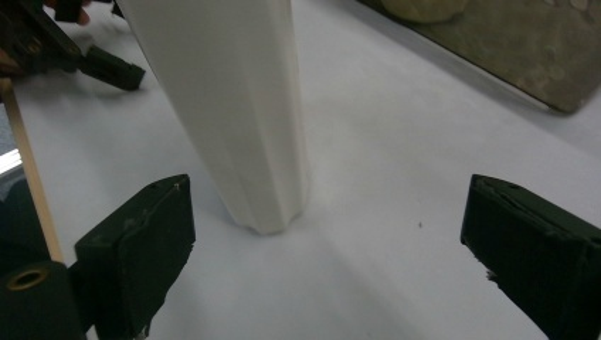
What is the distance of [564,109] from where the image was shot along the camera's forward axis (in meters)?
0.204

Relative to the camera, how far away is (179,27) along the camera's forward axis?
3.32 inches

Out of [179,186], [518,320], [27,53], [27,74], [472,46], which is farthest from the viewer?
[27,74]

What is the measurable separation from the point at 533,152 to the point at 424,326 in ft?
0.436

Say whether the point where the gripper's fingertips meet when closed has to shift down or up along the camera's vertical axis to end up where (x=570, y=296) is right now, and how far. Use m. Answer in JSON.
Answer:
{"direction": "down", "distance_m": 0.019}

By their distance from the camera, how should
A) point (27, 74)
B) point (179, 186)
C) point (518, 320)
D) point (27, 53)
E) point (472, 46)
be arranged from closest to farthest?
1. point (179, 186)
2. point (518, 320)
3. point (27, 53)
4. point (472, 46)
5. point (27, 74)

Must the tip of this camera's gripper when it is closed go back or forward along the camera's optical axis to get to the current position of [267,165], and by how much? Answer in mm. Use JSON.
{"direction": "forward", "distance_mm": 19}

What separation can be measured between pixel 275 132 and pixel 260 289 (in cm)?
8.7

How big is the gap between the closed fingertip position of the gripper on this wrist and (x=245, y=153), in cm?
3.5

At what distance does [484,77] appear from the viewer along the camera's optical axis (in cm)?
23.4

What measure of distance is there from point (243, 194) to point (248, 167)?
0.020 meters

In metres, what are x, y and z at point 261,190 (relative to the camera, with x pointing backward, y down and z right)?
(-0.144, 0.010, -0.018)

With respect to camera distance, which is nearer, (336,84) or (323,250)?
(323,250)

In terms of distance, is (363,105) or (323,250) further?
(363,105)

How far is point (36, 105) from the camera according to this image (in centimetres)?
25.5

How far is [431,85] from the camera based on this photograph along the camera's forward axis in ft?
0.766

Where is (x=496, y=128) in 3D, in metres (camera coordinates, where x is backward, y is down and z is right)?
(-0.206, -0.028, 0.133)

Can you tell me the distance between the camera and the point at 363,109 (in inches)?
8.84

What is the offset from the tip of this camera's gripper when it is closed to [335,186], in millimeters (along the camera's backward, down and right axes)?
(-78, 4, 13)

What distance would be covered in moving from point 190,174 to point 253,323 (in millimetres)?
102

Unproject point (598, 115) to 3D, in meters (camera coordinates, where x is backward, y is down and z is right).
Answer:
(-0.206, -0.036, 0.200)

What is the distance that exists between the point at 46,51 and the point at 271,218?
7.66 inches

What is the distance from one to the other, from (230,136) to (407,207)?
0.374 feet

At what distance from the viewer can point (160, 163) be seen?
0.692 ft

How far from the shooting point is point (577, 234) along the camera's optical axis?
0.060 metres

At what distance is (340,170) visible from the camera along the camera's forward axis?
0.196m

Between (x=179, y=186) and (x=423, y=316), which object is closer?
(x=179, y=186)
